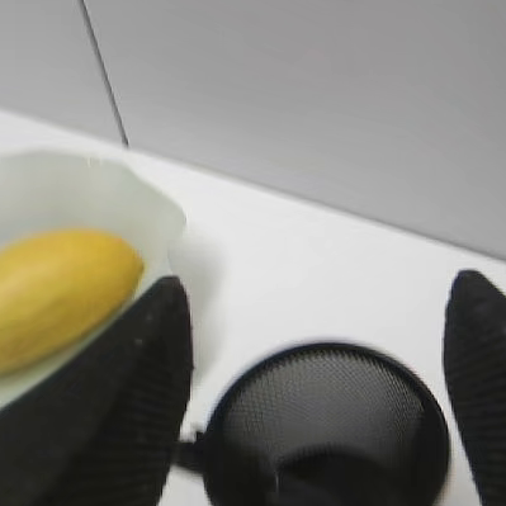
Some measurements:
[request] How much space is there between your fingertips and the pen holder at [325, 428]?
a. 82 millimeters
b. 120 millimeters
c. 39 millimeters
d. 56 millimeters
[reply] b.
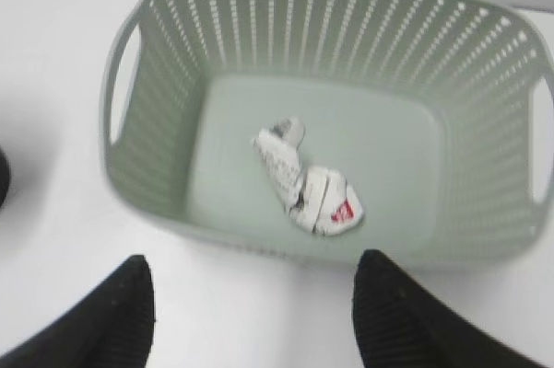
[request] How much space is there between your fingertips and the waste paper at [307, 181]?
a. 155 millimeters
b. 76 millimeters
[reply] a.
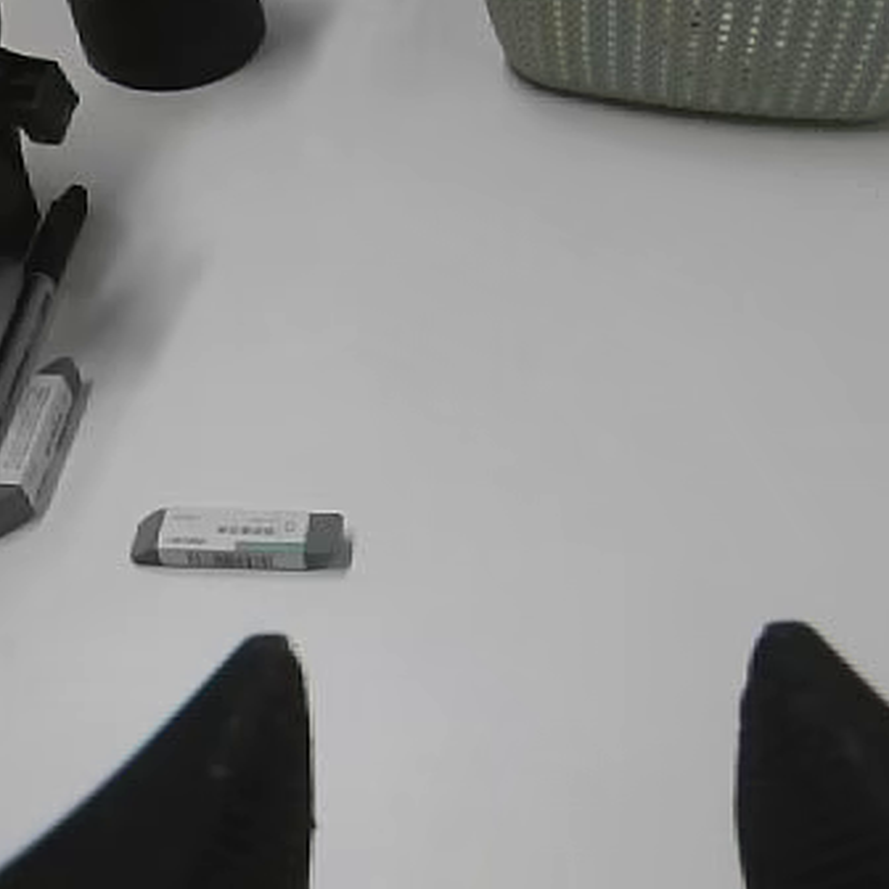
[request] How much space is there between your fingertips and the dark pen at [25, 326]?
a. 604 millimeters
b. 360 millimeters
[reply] b.
